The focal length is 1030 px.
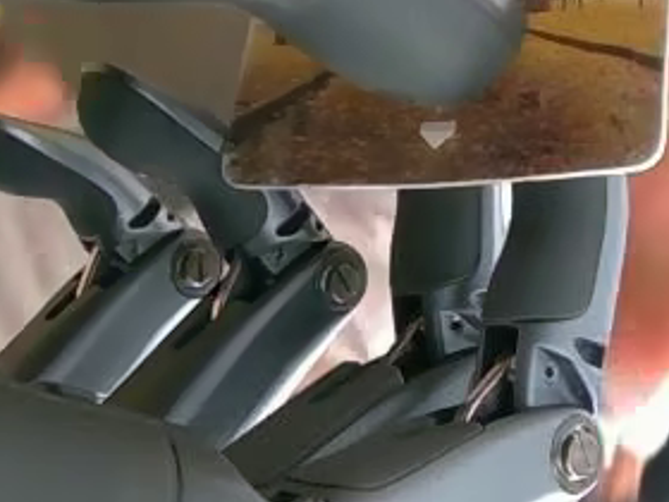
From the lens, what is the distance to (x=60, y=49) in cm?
41.8

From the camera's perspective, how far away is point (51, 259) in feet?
2.180

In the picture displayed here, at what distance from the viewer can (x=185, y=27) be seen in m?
0.407

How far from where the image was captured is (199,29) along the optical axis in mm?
405
